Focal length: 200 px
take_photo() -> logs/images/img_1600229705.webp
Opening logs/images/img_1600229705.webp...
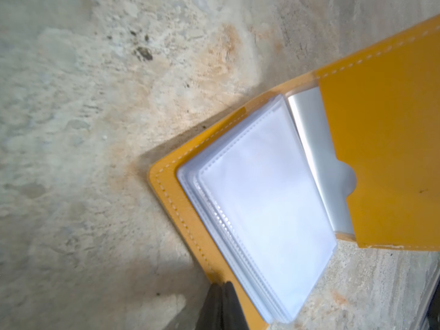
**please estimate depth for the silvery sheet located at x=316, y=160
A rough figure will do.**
The silvery sheet located at x=316, y=160 sits about 11 cm away.

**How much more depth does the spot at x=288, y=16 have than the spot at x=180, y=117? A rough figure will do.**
Around 4 cm deeper.

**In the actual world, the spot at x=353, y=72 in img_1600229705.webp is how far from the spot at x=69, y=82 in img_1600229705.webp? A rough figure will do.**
~11 cm

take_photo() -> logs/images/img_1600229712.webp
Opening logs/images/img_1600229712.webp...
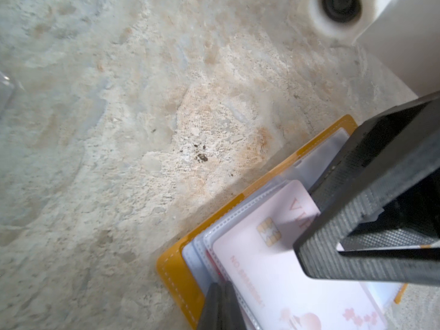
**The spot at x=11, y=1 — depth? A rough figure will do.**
10 cm.

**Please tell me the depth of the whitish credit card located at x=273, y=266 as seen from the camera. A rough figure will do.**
The camera is 9 cm from the whitish credit card located at x=273, y=266.

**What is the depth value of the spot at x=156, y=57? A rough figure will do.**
Roughly 12 cm from the viewpoint.

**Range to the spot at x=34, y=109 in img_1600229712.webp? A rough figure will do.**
It's 10 cm away.

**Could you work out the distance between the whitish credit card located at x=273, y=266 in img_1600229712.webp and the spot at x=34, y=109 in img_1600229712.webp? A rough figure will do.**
Roughly 13 cm in a straight line.

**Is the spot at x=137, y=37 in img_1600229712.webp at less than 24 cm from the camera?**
yes

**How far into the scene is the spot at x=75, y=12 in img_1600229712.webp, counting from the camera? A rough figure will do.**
The depth is 11 cm.

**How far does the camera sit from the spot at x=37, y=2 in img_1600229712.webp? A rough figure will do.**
It's roughly 11 cm from the lens.

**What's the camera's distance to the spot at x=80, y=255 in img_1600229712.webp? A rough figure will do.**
9 cm or so.

